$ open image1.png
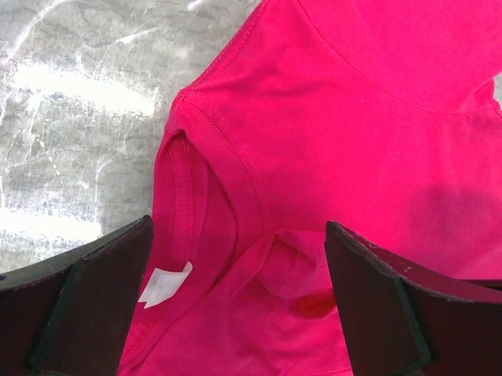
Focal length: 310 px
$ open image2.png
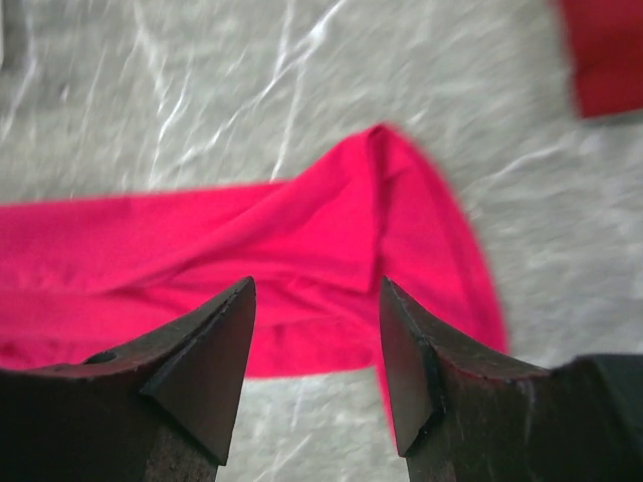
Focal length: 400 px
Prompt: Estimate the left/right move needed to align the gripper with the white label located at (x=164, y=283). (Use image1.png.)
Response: 1.7 in to the left

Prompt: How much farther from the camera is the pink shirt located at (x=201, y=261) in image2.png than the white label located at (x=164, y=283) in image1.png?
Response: 4.6 in

